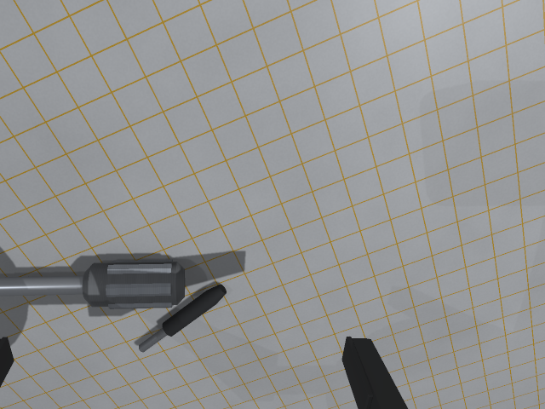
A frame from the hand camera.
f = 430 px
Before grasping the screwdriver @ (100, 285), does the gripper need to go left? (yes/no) yes
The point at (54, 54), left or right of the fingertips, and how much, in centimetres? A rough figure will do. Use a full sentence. With respect to the gripper tips, the lateral displacement of the point at (54, 54) is 4 cm left.
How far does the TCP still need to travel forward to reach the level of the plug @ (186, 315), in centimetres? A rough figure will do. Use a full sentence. The fingertips would draw even with the plug @ (186, 315) after a forward move of 5 cm.
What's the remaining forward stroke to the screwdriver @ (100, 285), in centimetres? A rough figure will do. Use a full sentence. Along the gripper's pointing direction, the screwdriver @ (100, 285) lies ahead of the fingertips by 4 cm.
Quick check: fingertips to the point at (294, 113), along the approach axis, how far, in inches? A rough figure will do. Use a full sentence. Moving straight along its axis, the tool tip reaches the level of the point at (294, 113) after 2 in.
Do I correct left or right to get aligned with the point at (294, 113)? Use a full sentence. Aligning the TCP with the point at (294, 113) requires a shift to the right.
